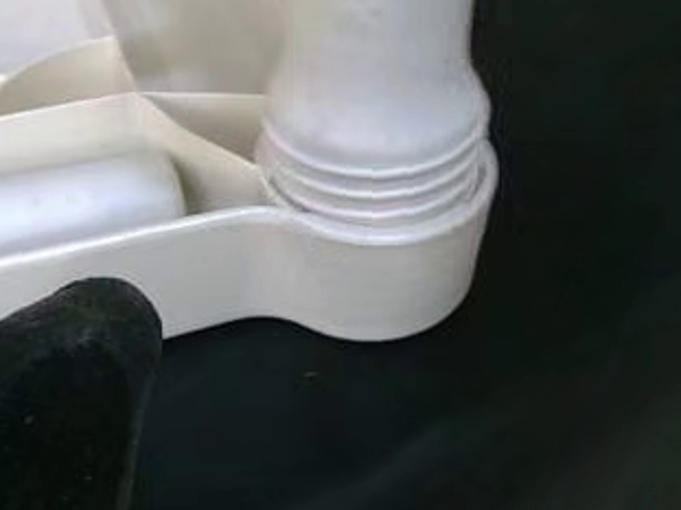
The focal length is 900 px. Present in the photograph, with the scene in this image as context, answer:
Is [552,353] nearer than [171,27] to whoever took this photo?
Yes

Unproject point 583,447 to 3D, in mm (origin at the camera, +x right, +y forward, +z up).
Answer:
(56, 205, -44)

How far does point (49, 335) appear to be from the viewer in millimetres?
80

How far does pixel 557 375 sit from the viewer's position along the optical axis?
20.4cm

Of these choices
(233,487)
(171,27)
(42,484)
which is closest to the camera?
(42,484)

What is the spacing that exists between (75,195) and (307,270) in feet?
0.17

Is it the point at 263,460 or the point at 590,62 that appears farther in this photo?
the point at 590,62

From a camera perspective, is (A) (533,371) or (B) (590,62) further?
(B) (590,62)

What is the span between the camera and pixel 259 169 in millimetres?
192

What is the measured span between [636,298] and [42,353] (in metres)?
0.17

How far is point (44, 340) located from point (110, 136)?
122mm

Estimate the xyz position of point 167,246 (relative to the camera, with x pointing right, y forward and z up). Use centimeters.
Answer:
(-3.4, 17.8, 0.2)

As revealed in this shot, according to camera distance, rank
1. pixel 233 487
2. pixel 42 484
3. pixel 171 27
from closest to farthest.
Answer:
pixel 42 484 < pixel 233 487 < pixel 171 27

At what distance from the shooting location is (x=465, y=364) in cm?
20.2

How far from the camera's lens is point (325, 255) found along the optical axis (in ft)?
0.63

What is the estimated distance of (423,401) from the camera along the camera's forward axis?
0.640 ft

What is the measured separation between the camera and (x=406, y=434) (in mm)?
190

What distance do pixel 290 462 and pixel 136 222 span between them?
59mm

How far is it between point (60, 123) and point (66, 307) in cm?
11.5

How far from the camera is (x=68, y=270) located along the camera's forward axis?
0.564 feet

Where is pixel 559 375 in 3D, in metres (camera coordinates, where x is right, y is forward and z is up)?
(0.050, 0.204, -0.028)

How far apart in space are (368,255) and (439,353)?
3.1cm

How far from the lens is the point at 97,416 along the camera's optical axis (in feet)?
0.26
